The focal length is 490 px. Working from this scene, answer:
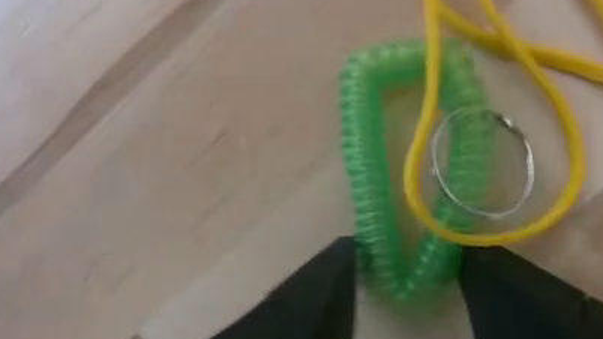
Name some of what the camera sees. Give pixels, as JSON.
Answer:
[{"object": "green coil ring", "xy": [381, 164]}, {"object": "small metal ring", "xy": [482, 164]}]

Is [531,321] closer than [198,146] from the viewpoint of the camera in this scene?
Yes

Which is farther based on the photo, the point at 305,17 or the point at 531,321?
the point at 305,17

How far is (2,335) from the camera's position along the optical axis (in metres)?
0.13

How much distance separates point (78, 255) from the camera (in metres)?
0.12

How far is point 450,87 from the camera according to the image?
0.318 ft

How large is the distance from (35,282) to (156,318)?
0.03 m

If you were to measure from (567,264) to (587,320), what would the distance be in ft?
0.12

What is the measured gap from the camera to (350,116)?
0.10 metres

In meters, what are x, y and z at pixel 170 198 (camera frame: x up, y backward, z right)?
(-0.007, -0.117, -0.030)

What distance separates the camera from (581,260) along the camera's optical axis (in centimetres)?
9.6

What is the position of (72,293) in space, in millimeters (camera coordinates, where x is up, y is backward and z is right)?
(-30, -125, -54)

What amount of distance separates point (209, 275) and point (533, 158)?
0.253 ft

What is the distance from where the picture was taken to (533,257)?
0.320 feet

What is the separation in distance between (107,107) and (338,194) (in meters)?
0.06

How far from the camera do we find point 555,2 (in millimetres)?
94

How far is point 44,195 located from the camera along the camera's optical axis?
0.12 meters
